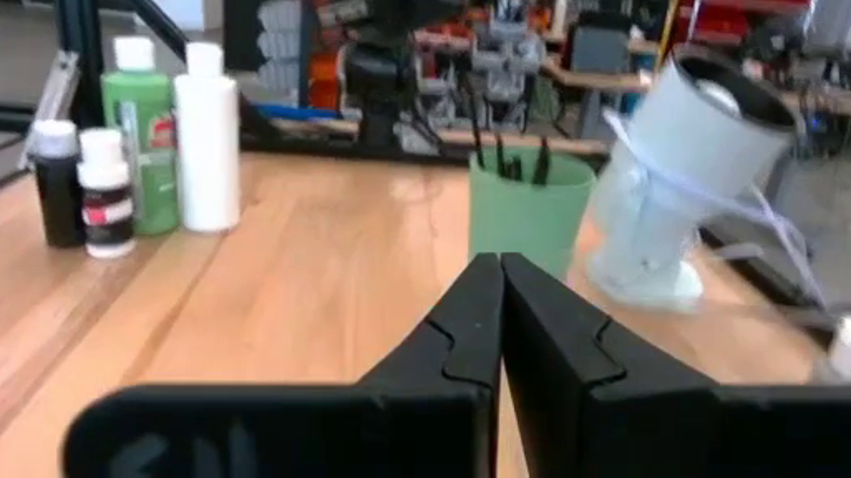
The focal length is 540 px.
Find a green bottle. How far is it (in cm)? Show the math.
Pixel: (136, 87)
Opposite edges: (135, 36), (144, 235)
Size in the image = sqrt((144 - 135)**2 + (235 - 36)**2) = 199 px
Actual size ~ 16.6 cm
Depth = focal length * actual size / size in the image = 540 * 16.6 / 199 = 45.0 cm
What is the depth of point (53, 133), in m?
0.406
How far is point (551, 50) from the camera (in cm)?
230.2
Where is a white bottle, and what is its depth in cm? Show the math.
Pixel: (206, 90)
Opposite edges: (203, 43), (213, 232)
Size in the image = sqrt((213 - 203)**2 + (232 - 43)**2) = 189 px
Actual size ~ 16.4 cm
Depth = focal length * actual size / size in the image = 540 * 16.4 / 189 = 46.9 cm
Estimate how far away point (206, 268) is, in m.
0.433
